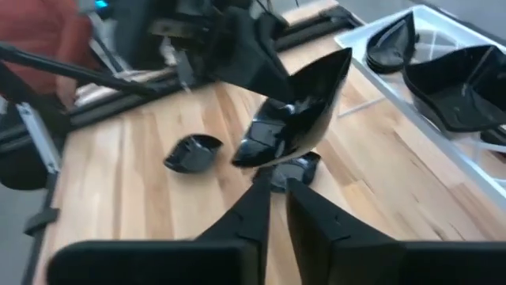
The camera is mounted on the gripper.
Quick check: the glossy black mini plate seen at x=192, y=155 wider than 2 inches?

yes

Which is closer: the red sweater, the glossy black mini plate seen at x=192, y=155?

the glossy black mini plate

Distance, the glossy black mini plate seen at x=192, y=155 to the red sweater seen at x=57, y=27?

37.9 inches

